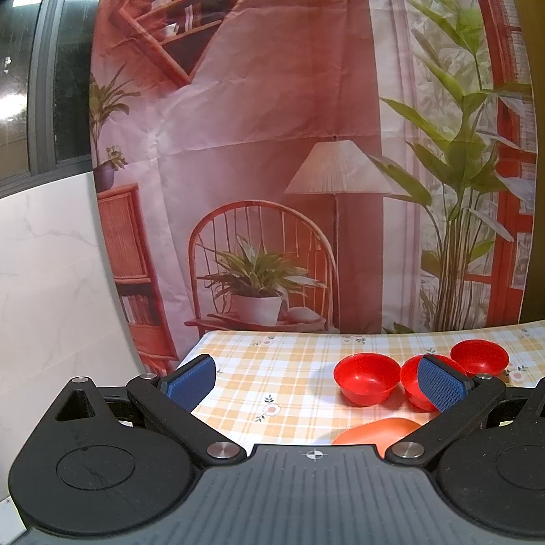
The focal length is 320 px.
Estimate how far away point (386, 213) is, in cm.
64.5
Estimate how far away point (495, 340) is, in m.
0.595
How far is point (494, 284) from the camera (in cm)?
66.0
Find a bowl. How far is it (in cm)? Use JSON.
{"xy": [367, 377], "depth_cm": 52.7}
